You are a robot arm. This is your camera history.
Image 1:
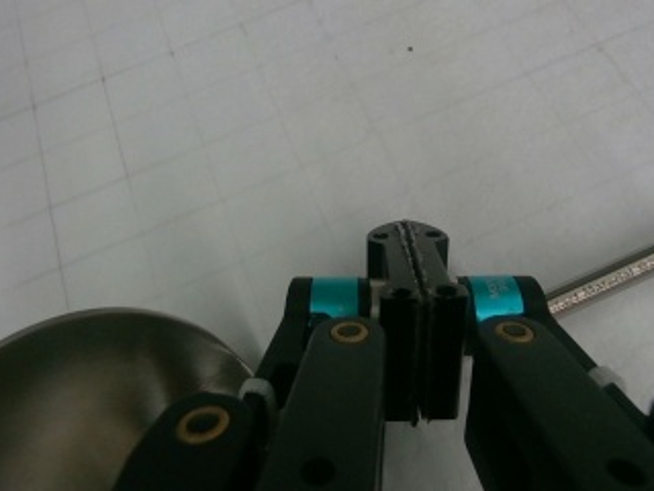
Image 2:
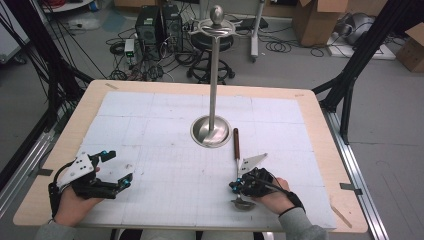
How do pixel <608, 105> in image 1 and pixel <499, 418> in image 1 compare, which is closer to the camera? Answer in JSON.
{"answer": "pixel <499, 418> in image 1"}

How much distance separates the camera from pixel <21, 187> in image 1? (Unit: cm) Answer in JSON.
{"answer_cm": 14}

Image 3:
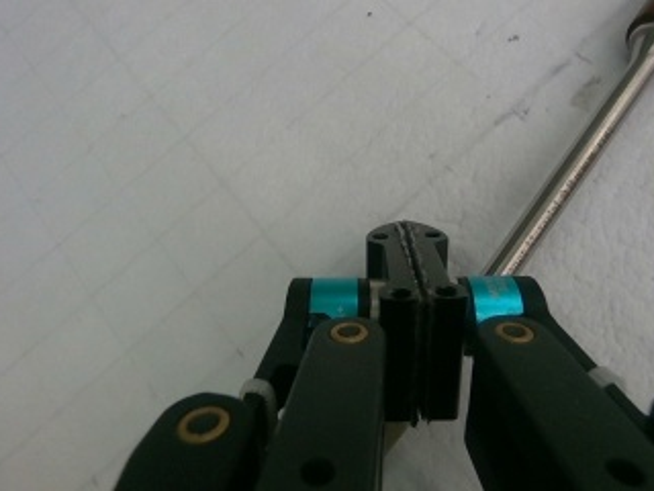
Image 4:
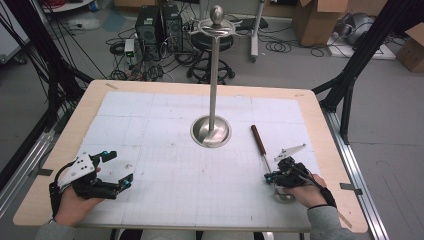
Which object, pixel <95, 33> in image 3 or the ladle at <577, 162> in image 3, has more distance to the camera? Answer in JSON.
{"answer": "pixel <95, 33> in image 3"}

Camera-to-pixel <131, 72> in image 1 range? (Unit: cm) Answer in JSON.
{"answer_cm": 15}

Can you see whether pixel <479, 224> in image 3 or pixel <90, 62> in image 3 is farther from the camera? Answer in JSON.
{"answer": "pixel <90, 62> in image 3"}

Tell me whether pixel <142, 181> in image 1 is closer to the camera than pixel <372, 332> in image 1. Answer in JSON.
{"answer": false}

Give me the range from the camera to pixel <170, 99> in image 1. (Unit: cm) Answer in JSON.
{"answer_cm": 14}

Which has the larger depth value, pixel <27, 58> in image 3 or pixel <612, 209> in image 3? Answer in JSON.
{"answer": "pixel <27, 58> in image 3"}

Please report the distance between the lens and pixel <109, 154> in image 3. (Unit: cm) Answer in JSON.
{"answer_cm": 14}

